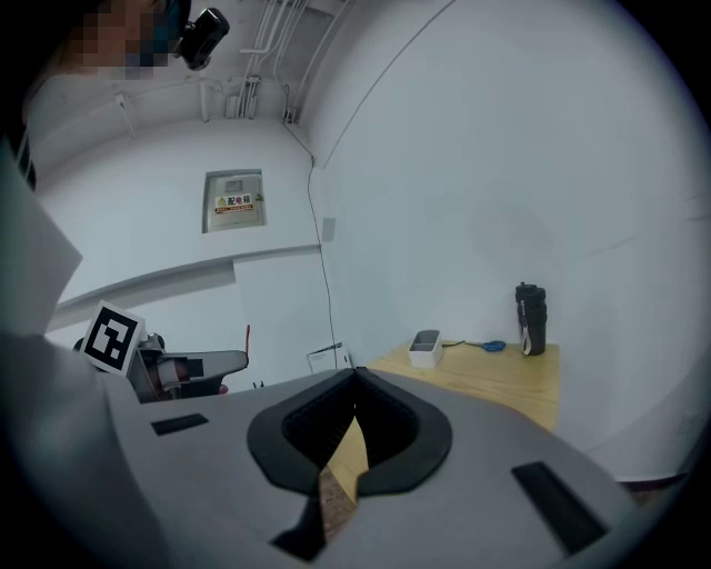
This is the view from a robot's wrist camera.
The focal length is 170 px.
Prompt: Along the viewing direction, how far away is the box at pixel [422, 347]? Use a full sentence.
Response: The estimated depth of the box at pixel [422, 347] from the camera is 540 mm.

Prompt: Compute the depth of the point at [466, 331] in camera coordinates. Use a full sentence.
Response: Seen from the camera, the point at [466, 331] lies at a depth of 568 mm.

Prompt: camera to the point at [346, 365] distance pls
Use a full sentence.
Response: The range from the camera to the point at [346, 365] is 1148 mm.

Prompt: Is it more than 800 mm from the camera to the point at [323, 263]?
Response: yes

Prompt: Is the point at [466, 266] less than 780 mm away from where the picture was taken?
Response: yes

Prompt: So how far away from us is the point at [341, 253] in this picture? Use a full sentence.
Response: Along the camera's viewing axis, the point at [341, 253] is 1238 mm out.

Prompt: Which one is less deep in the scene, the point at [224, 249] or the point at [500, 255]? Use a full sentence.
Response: Between the point at [224, 249] and the point at [500, 255], the one more in the foreground is the point at [500, 255].

